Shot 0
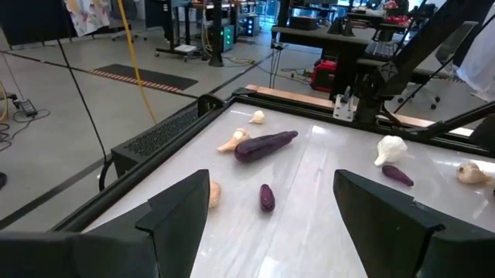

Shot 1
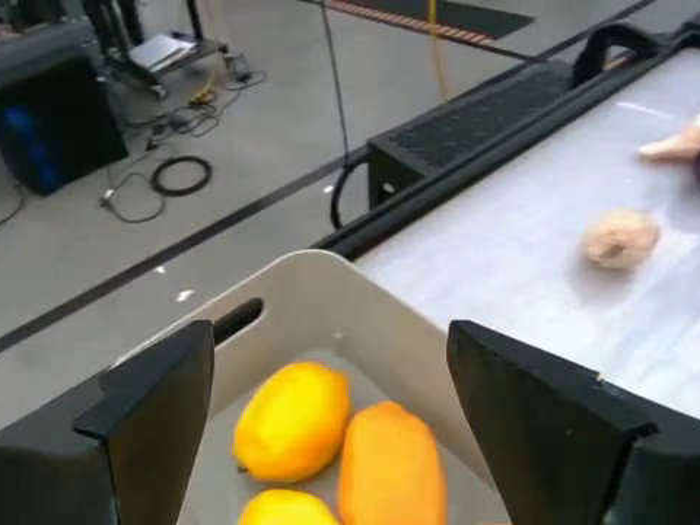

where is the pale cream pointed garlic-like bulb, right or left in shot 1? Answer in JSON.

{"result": "right"}

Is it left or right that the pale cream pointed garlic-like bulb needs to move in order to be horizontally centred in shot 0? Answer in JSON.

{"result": "left"}

